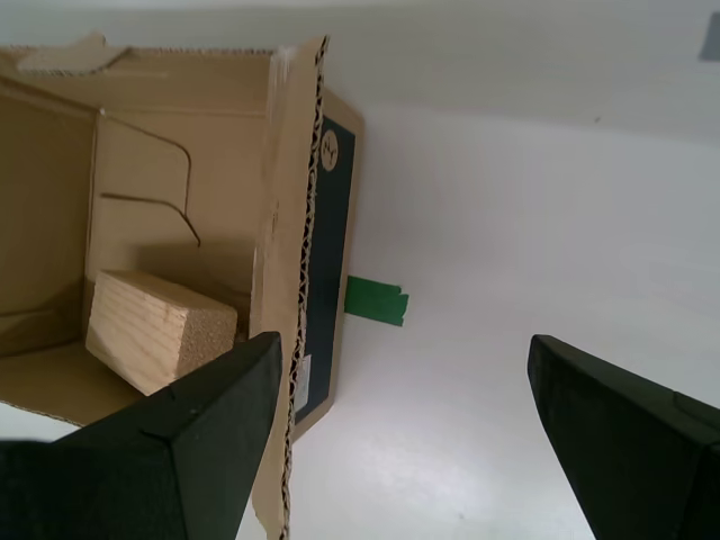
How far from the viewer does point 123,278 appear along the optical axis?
29.1cm

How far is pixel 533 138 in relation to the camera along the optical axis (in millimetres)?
260

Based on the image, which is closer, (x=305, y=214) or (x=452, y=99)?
(x=305, y=214)

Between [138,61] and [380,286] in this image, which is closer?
[138,61]

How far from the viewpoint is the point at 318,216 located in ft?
0.760

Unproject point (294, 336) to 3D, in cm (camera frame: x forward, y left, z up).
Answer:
(12.7, 2.1, -1.9)

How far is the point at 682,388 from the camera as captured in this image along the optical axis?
0.242m

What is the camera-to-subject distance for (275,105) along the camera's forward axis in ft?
0.545

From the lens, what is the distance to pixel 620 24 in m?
0.243

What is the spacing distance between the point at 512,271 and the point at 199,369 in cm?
22.2

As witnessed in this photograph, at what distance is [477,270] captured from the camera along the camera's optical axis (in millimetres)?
274

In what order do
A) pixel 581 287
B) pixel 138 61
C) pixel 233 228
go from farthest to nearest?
pixel 233 228, pixel 581 287, pixel 138 61

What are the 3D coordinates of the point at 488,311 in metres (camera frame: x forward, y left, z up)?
(0.273, -0.076, -0.025)

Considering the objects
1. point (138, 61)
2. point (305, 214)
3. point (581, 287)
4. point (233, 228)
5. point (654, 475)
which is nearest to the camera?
point (654, 475)

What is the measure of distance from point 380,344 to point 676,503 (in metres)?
0.238

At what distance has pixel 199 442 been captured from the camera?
6.6cm

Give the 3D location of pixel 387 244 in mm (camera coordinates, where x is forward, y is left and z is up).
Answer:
(291, -13, 18)

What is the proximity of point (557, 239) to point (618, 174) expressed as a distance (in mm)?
48

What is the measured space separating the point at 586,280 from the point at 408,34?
190 millimetres

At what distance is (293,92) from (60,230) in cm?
29.1

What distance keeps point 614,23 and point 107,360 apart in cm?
37.2

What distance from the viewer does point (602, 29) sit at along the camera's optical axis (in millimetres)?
245
